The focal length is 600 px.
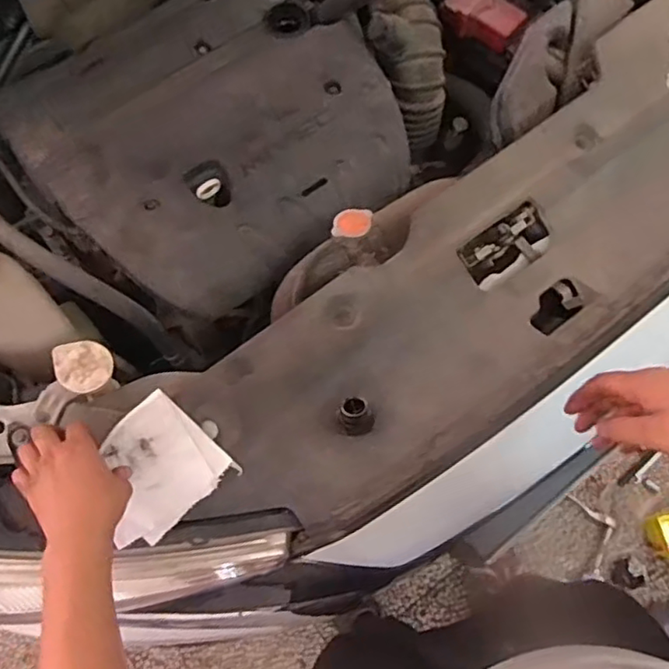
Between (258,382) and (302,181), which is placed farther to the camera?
(302,181)

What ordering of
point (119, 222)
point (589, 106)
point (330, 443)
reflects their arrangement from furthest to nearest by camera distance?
point (589, 106), point (119, 222), point (330, 443)

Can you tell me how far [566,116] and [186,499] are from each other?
64.3 centimetres

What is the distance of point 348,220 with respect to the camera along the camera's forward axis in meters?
0.744

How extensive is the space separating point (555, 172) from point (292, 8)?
42.4cm

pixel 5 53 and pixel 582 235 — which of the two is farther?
pixel 5 53

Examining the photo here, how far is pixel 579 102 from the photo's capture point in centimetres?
78.8

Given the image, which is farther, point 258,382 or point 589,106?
point 589,106

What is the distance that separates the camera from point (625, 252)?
0.736 m

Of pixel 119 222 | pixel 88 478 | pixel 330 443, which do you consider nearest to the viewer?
pixel 88 478

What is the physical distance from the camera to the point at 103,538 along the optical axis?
0.471 meters

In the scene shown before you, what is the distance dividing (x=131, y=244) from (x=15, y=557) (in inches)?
14.52

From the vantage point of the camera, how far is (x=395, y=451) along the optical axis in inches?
24.75

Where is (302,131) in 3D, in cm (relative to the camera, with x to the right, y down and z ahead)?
(-4.5, -25.4, 78.2)

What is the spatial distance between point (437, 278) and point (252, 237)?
24.3cm

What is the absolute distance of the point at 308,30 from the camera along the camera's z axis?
0.856 meters

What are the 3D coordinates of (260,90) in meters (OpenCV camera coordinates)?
(-0.101, -0.313, 0.804)

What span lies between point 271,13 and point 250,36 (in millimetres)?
49

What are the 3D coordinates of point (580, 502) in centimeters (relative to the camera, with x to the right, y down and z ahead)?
(59.8, 42.1, 147.9)

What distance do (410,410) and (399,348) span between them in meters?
0.071

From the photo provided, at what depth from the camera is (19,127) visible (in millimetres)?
768

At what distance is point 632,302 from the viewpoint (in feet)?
2.333

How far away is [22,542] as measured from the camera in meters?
0.570
